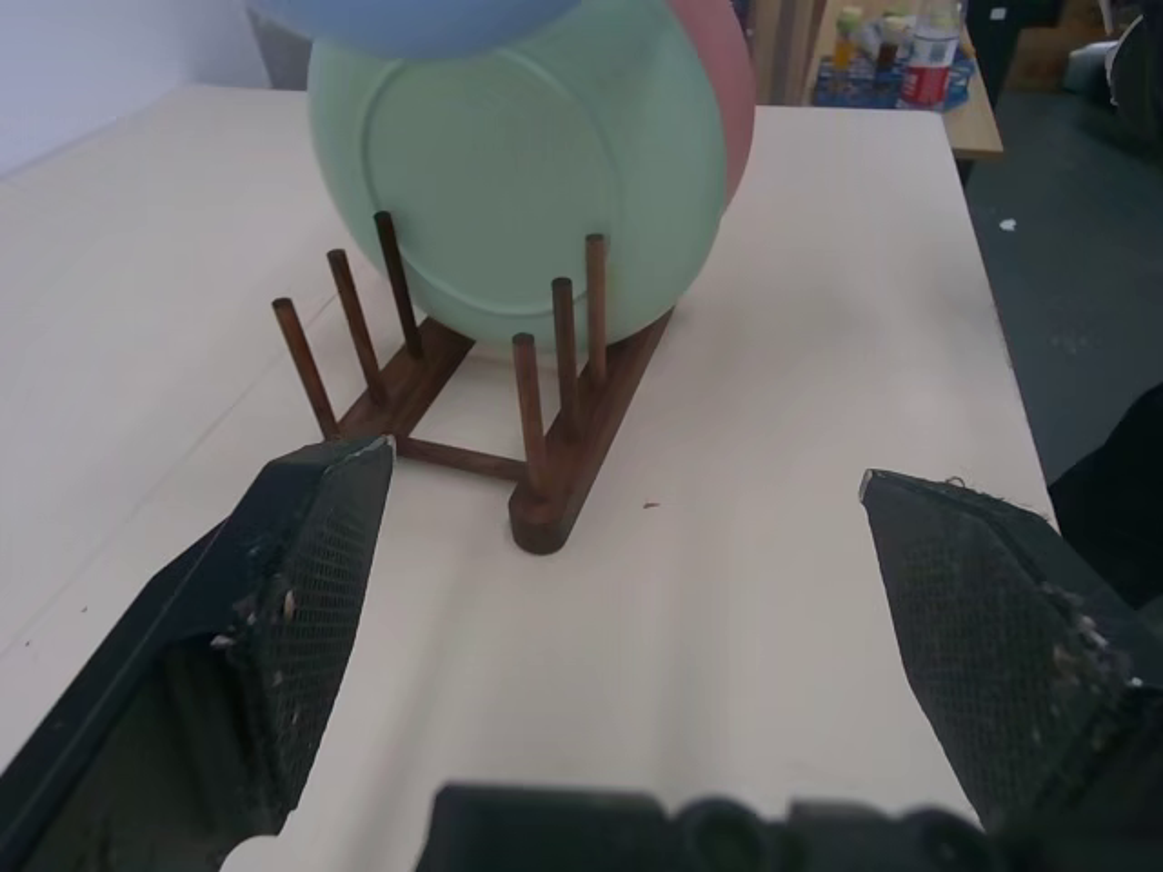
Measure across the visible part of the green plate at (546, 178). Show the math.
True size: about 16.0 cm
Endpoints: (341, 211), (723, 151)
Size in the image = sqrt((723 - 341)^2 + (211 - 151)^2) = 387 px
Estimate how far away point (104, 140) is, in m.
0.661
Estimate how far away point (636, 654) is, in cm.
23.6
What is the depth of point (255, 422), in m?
0.334
